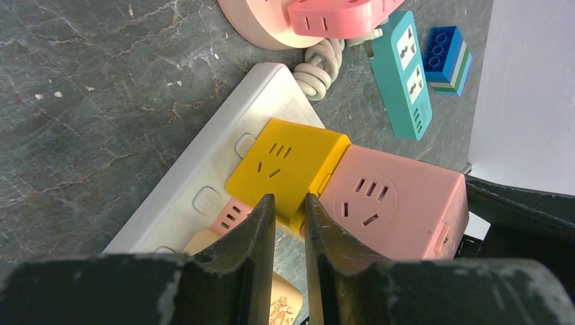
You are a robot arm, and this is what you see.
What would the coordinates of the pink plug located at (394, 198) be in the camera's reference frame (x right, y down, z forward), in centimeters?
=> (4.6, 1.6, 13.3)
